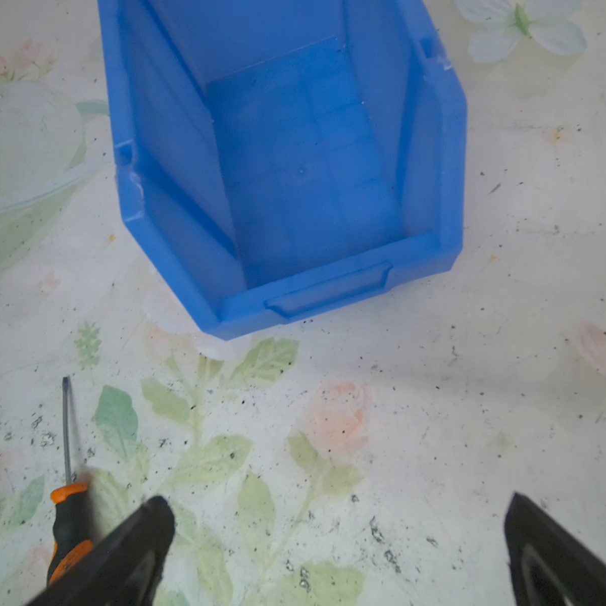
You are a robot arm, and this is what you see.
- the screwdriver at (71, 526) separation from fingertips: 0.222 metres.
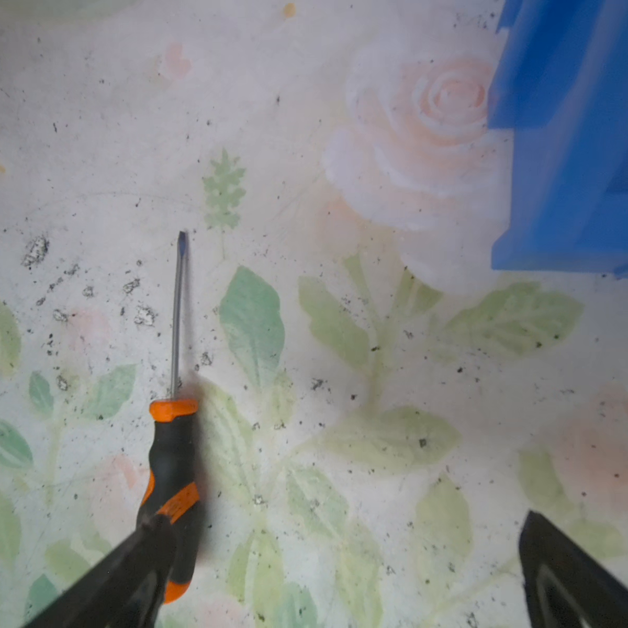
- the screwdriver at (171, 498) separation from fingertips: 0.091 metres.
